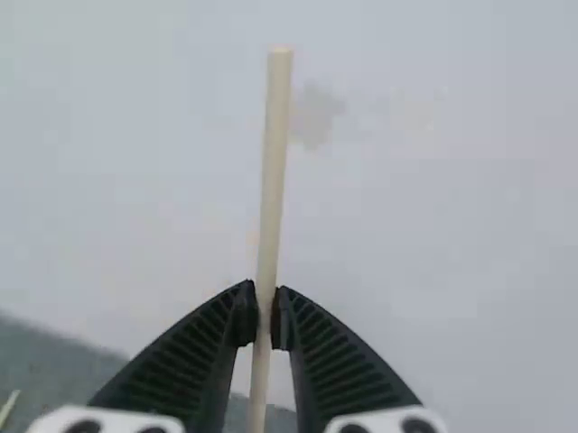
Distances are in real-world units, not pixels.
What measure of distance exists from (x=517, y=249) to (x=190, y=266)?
1.245 ft

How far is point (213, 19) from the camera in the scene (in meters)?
0.398

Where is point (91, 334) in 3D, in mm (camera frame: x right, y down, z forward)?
(-267, 168, 570)

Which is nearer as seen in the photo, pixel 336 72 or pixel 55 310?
pixel 336 72

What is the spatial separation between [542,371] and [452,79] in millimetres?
384

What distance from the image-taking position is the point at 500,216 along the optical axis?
444 millimetres

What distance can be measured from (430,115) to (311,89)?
0.122m

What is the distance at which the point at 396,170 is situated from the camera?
1.435 feet

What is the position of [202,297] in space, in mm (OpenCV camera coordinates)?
(-105, 108, 526)

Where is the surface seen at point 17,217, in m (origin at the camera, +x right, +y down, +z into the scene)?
(-0.331, 0.006, 0.510)

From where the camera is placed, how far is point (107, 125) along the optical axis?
0.451m

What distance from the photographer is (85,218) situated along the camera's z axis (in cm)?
50.0

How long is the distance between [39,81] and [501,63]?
1.533ft

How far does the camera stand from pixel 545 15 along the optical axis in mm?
365

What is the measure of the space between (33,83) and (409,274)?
467 millimetres

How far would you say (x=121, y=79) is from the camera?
429 mm

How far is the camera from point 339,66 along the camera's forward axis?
0.405 meters

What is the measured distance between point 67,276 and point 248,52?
14.52 inches

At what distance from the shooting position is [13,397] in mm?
446

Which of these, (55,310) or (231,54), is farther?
(55,310)
